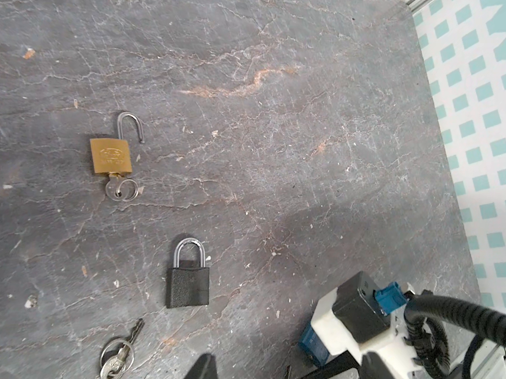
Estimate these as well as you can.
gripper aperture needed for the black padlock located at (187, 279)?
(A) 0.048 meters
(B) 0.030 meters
(B) 0.030 meters

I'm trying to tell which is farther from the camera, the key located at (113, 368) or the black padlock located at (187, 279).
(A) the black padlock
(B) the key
(A) the black padlock

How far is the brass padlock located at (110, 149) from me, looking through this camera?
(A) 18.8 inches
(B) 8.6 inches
(B) 8.6 inches

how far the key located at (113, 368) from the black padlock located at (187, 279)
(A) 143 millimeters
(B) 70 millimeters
(B) 70 millimeters

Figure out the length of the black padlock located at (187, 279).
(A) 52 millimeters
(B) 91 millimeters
(A) 52 millimeters

